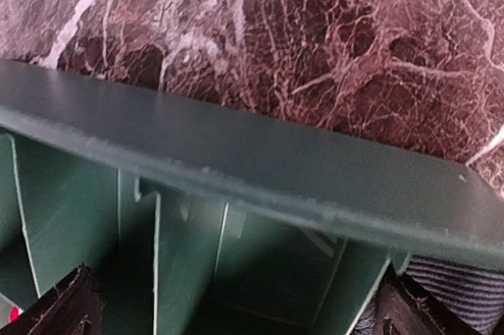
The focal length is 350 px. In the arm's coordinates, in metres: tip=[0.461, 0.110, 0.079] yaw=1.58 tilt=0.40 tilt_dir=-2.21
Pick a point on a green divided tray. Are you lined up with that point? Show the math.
Green divided tray: at (239, 234)
Going straight down, the gripper lands at: (279, 216)
Error right in the picture ≈ -0.019 m
Error up in the picture ≈ -0.012 m
Picture right, in the arm's axes = (cos(yaw), sin(yaw)) = (cos(1.58), sin(1.58)) = (-0.009, 1.000)
Picture up, in the arm's axes = (-sin(yaw), cos(yaw)) = (-1.000, -0.009)
Move = error right × picture right + error up × picture up = -0.019 × (-0.009, 1.000) + (-0.012) × (-1.000, -0.009) = (0.012, -0.019) m
Target = tip + move = (0.461, 0.110) + (0.012, -0.019) = (0.473, 0.091) m
Length of the move = √(0.012² + (-0.019)²) = 0.022 m
Lined up (within 0.02 m)? 0.022 ≥ 0.02, so no
